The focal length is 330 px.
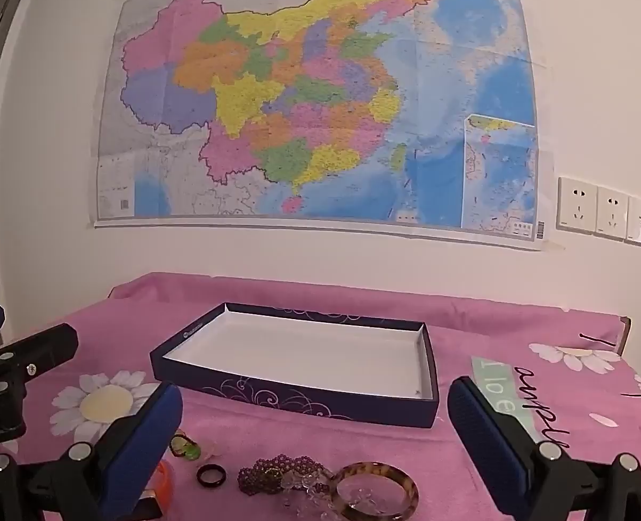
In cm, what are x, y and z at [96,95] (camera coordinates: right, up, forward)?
(-54.5, 42.8, 59.6)

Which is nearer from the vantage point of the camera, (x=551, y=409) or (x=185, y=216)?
(x=551, y=409)

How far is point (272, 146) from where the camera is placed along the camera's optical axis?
0.531 m

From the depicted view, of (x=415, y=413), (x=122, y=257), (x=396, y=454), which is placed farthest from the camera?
(x=122, y=257)

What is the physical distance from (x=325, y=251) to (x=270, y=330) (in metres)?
0.165

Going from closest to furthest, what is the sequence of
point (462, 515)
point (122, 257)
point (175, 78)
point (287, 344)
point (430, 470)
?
point (462, 515) < point (430, 470) < point (287, 344) < point (175, 78) < point (122, 257)

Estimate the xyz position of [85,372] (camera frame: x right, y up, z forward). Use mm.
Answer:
(-284, -127, 303)

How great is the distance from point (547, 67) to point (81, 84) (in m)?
1.051

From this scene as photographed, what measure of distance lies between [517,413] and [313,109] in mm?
514

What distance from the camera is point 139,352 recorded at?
1.205ft

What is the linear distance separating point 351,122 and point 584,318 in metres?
0.531

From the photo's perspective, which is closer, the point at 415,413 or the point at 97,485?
the point at 97,485

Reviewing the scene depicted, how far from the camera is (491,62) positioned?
42.5 centimetres

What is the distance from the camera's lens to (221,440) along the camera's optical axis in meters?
0.234

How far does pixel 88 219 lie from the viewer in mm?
656

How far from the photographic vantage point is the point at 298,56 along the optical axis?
491mm

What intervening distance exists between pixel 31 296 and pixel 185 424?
101.5 centimetres

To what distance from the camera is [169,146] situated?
22.64 inches

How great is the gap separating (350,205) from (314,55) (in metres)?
0.276

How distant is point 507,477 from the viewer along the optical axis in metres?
0.058

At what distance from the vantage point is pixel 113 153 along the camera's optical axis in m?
0.609

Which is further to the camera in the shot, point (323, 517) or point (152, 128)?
point (152, 128)

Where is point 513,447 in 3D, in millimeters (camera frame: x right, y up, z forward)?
(49, -45, 62)
